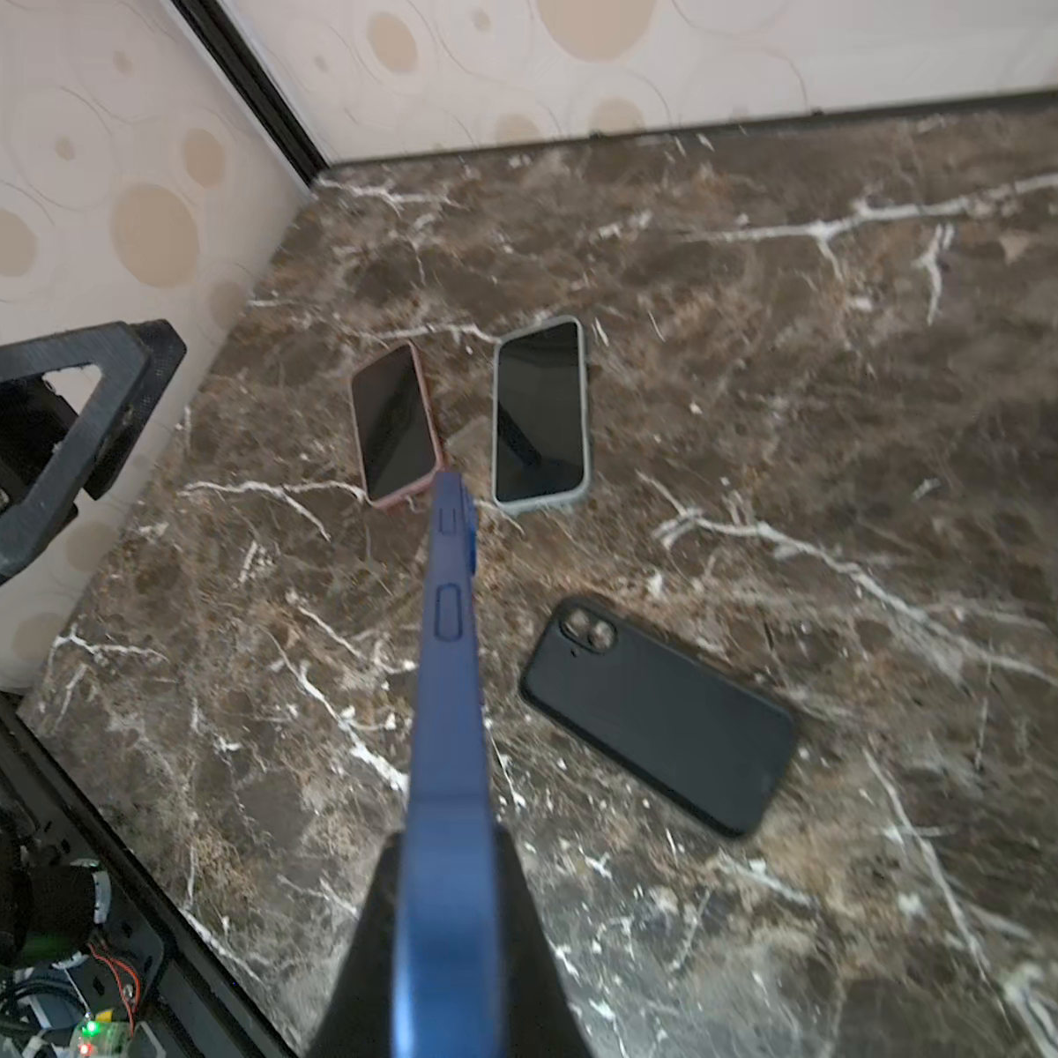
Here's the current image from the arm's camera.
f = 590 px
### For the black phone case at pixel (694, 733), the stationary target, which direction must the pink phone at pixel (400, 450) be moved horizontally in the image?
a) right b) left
a) right

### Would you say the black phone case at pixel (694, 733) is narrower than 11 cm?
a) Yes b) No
a) Yes

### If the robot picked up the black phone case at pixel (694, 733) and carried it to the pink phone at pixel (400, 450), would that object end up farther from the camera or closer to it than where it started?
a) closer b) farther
b) farther

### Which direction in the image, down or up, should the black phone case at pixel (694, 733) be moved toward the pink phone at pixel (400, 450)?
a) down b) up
b) up

